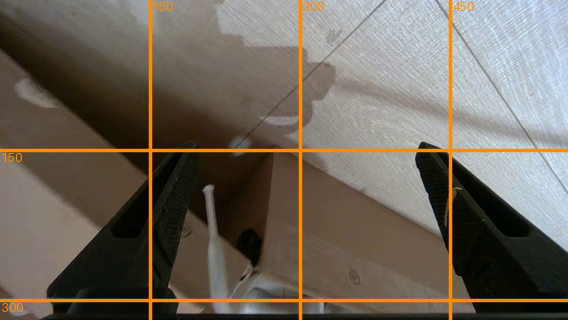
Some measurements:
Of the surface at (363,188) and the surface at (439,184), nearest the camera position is the surface at (439,184).
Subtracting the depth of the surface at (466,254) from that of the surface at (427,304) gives one hundred eighty millimetres.
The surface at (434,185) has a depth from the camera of one hundred eleven millimetres.
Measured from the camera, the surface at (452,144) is two hundred ninety-eight millimetres away.
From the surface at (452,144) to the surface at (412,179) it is fifty-five millimetres.
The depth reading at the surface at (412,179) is three hundred twenty-four millimetres.
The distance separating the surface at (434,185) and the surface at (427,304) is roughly two hundred sixteen millimetres.
